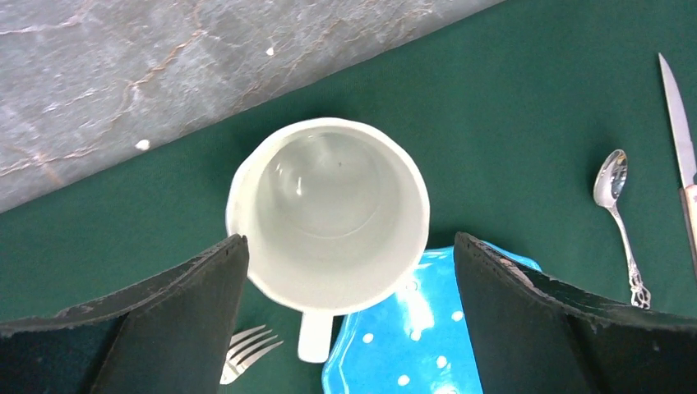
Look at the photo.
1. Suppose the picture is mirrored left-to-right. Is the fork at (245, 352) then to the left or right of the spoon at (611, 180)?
Right.
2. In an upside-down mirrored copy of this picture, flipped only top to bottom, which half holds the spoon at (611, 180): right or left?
Right.
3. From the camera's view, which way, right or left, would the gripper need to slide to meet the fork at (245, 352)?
Left.
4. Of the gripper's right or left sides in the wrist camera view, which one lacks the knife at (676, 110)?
Left.
